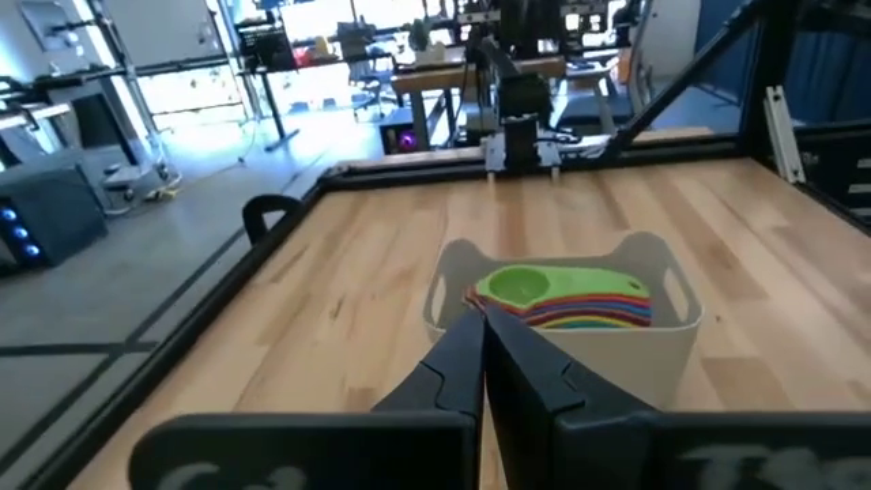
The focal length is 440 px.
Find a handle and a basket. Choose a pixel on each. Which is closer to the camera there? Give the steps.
Handle: at (270, 203), depth ~ 71.5 cm
Basket: at (640, 355), depth ~ 29.4 cm
Depths: 29.4 < 71.5
Closer: basket
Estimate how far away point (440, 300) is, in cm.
37.2
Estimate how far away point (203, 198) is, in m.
3.70
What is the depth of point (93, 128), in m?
3.78
